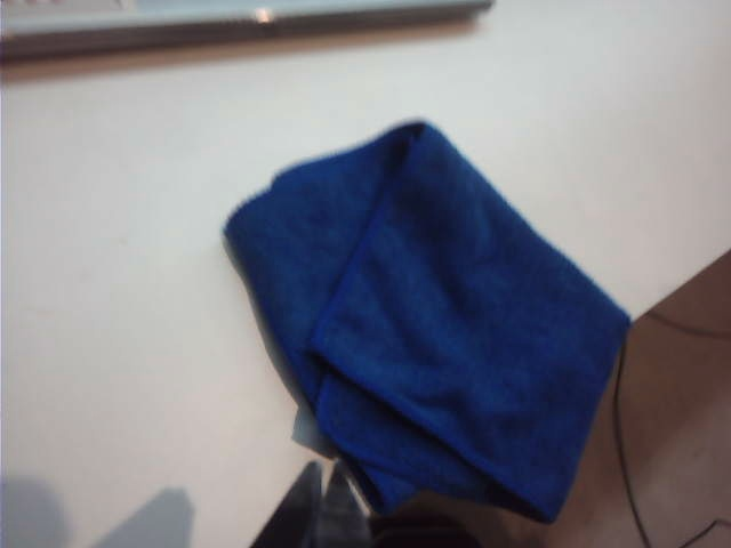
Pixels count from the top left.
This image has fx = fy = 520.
1. Please tell me the depth of the point at <257, 185> as seen from the camera. Give it in mm. Format: JSON
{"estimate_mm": 249}
2. Please tell me the depth of the point at <170, 499> as seen from the camera. Give it in mm. Format: JSON
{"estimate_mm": 189}
3. Please tell me the depth of the point at <18, 306> as seen from the camera. Give it in mm. Format: JSON
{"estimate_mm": 194}
4. Please tell me the depth of the point at <165, 528> as seen from the camera. Give it in mm. Format: JSON
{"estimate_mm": 185}
5. Please tell me the depth of the point at <25, 191> as seen from the camera. Give it in mm. Format: JSON
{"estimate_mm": 211}
